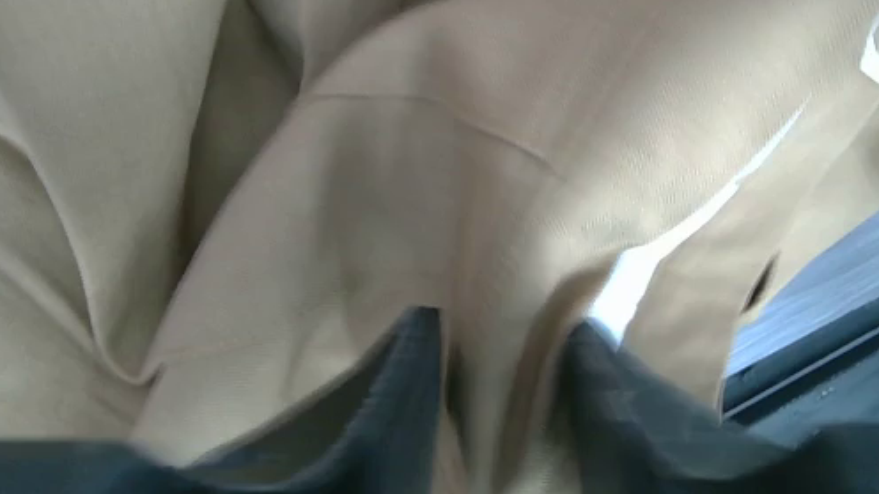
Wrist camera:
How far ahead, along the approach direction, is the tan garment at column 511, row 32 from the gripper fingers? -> 0.043m
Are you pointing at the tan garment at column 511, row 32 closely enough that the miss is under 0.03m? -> no
